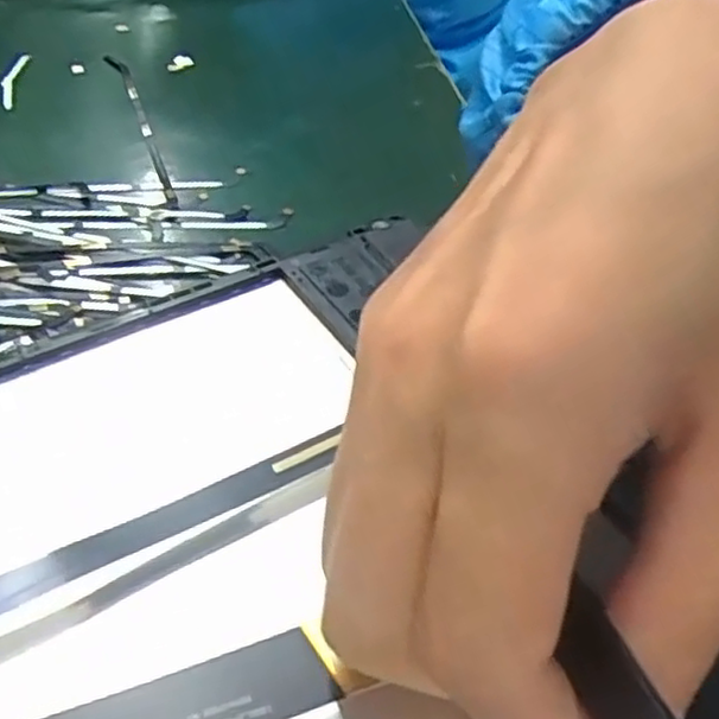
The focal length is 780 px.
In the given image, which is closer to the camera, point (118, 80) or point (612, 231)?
point (612, 231)

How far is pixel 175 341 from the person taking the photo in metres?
0.188

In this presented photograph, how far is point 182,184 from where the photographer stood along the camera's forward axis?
31.1 centimetres

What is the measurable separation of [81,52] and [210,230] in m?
0.167

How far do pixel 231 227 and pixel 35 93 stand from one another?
5.73 inches

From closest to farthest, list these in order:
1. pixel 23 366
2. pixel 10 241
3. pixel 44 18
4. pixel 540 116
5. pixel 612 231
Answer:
1. pixel 612 231
2. pixel 540 116
3. pixel 23 366
4. pixel 10 241
5. pixel 44 18

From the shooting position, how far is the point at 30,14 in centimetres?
41.0

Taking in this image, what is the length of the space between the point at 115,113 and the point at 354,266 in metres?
0.208

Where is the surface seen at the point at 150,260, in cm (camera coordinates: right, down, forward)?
(-7.5, -3.5, 27.5)

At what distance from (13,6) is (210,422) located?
34.8cm

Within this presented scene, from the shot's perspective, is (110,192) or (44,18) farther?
(44,18)

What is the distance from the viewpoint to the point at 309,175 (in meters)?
0.327

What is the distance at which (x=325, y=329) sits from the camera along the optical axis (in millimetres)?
191

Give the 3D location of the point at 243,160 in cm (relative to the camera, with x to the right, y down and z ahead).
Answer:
(-5.0, -8.5, 32.9)

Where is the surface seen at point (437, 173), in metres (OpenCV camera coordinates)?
(0.033, -0.079, 0.328)

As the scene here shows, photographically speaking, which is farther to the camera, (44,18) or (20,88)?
(44,18)

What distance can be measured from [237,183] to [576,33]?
17.2cm

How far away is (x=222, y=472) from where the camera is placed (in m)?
0.177

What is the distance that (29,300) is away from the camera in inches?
10.07

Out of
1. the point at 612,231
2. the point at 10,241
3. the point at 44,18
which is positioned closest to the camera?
the point at 612,231

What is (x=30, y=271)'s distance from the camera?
265mm

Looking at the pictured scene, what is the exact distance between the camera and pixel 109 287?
0.867 ft

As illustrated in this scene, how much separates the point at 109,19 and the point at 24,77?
7.6 centimetres
